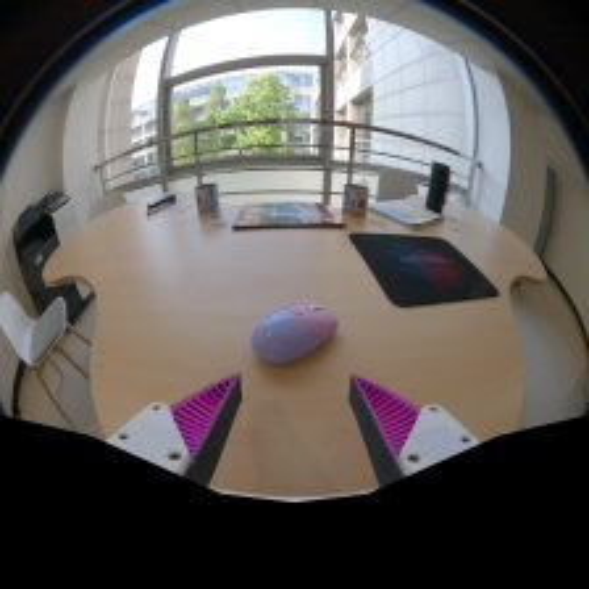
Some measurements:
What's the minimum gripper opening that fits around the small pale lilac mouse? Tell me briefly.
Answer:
Something like 5.6 cm.
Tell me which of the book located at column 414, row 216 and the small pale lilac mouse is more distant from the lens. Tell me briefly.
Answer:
The book is further.
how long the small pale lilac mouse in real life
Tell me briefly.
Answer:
Roughly 8.5 cm.
